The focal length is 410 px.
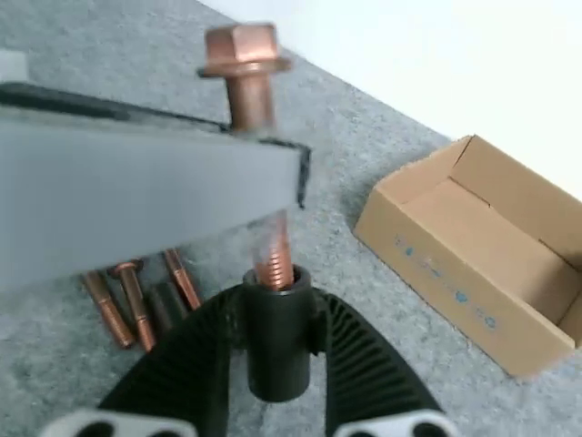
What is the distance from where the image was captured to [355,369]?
0.302 feet

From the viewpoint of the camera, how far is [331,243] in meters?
0.307

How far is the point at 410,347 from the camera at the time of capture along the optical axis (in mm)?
260

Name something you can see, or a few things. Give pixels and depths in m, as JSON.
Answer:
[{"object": "sleeve", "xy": [274, 358], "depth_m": 0.114}]

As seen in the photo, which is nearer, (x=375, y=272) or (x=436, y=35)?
(x=375, y=272)

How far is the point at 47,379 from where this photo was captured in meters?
0.202

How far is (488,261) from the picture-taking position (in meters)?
0.333

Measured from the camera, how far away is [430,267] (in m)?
0.275

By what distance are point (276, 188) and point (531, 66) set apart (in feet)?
1.330

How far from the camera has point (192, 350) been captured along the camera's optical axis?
9.4 cm

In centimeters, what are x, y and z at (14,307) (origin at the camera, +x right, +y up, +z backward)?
(-15.6, -4.8, -22.3)

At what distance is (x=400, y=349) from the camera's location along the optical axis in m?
0.257

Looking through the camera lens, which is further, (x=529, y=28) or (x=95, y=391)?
(x=529, y=28)

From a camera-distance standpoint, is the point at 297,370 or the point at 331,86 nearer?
the point at 297,370

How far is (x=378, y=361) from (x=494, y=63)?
40.9cm

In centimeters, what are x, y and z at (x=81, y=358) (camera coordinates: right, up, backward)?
(-11.4, -7.2, -21.3)

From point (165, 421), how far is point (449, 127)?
1.505 feet

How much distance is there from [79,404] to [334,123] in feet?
1.085
